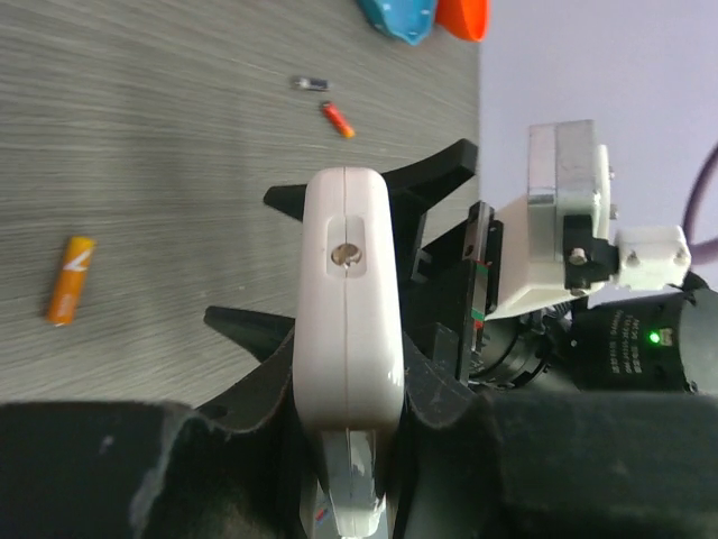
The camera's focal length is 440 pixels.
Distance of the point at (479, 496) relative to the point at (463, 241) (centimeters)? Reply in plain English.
The vector from the point at (463, 241) to the point at (479, 496) has a length of 20.6 cm.
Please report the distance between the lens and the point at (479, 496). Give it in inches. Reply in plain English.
The point at (479, 496) appears at a camera distance of 1.4 in.
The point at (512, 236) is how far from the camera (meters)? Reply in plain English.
Relative to the camera, the point at (512, 236) sits at a depth of 0.192 m.
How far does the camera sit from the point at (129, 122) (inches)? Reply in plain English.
From where the picture was taken, the point at (129, 122) is about 9.4 in away.
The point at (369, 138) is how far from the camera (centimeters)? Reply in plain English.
The distance from the camera to the point at (369, 138) is 46.2 cm.
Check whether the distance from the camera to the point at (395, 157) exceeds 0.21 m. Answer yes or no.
yes
